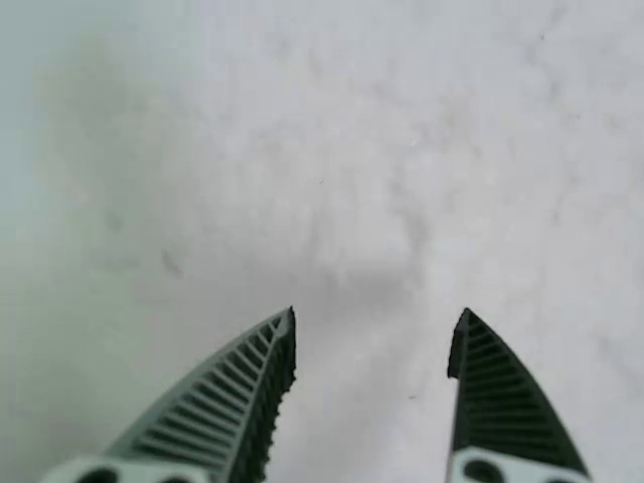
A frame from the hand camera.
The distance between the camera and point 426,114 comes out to 131 millimeters.
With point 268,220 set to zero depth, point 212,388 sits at -49 millimeters.
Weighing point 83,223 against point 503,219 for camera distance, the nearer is point 503,219.
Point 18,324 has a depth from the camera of 159 millimeters.
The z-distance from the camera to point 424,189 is 132 millimeters.
